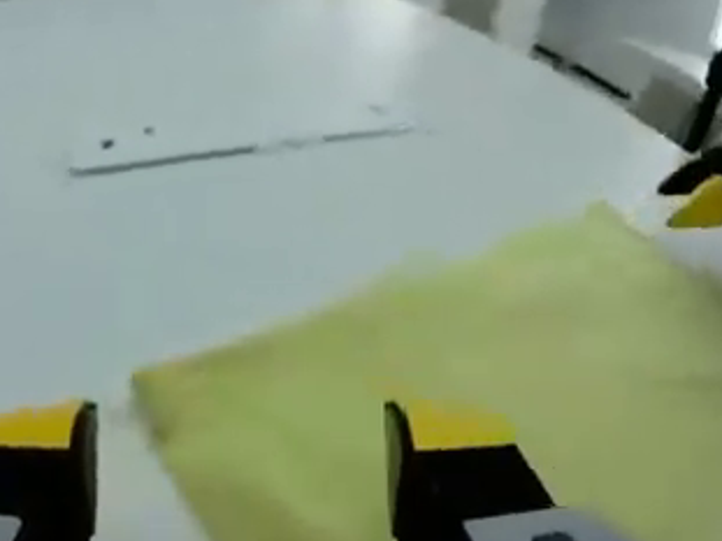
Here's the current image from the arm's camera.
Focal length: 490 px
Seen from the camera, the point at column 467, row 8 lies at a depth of 357 centimetres.
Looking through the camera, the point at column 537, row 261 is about 28 centimetres away.
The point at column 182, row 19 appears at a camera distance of 54 centimetres.
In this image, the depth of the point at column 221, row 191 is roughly 28 centimetres.
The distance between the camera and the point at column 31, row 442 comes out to 8 centimetres.
